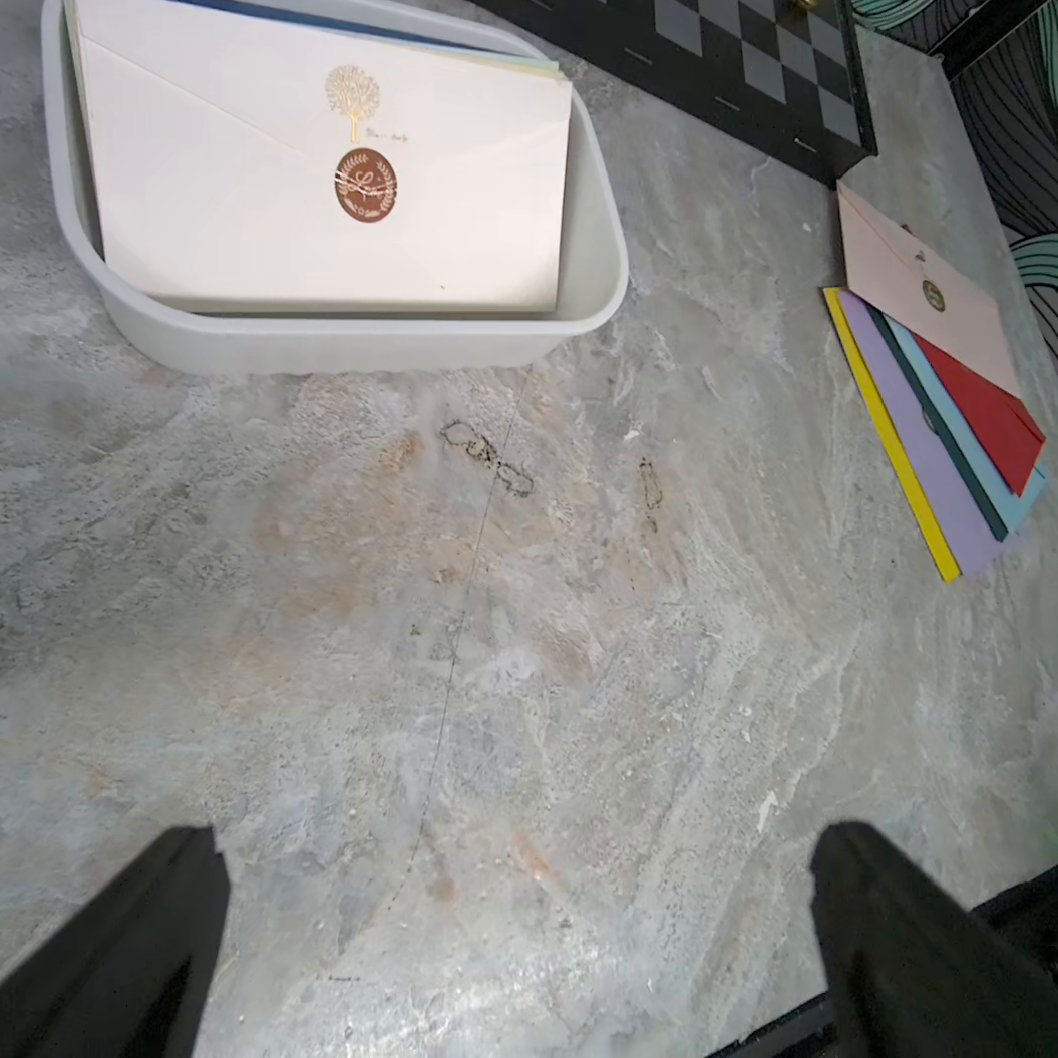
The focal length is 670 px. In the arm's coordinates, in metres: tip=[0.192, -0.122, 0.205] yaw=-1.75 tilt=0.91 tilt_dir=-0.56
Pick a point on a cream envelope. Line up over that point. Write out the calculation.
Cream envelope: pixel (318, 165)
Where the gripper would land: (298, 777)
Error right in the image ≈ -0.025 m, after correcting for the viewing angle (in raw pixels, the point is right of the landing spot)
Error up in the image ≈ 0.232 m
Image right, in the arm's axes = (cos(yaw), sin(yaw)) = (cos(-1.75), sin(-1.75)) = (-0.178, -0.984)
Image up, in the arm's axes = (-sin(yaw), cos(yaw)) = (0.984, -0.178)
Move = error right × image right + error up × image up = -0.025 × (-0.178, -0.984) + 0.232 × (0.984, -0.178) = (0.233, -0.017) m
Target = tip + move = (0.192, -0.122) + (0.233, -0.017) = (0.425, -0.139) m
Length of the move = √(0.233² + (-0.017)²) = 0.234 m
Lined up to begin with (within 0.02 m)? 0.234 ≥ 0.02, so no
